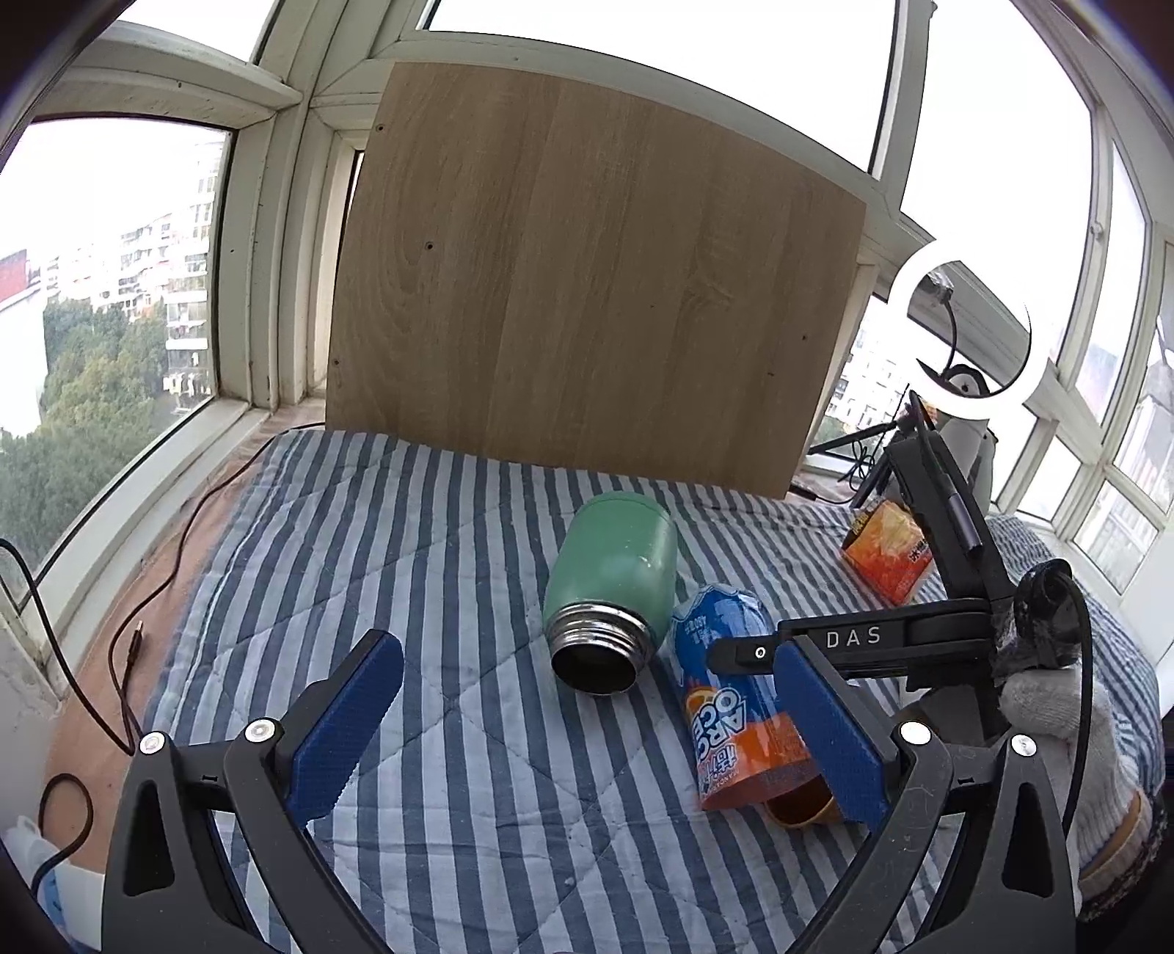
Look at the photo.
Of the green bottle and the striped bedspread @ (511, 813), nearest the camera position is the striped bedspread.
The real-world width of the green bottle is close to 7.1cm.
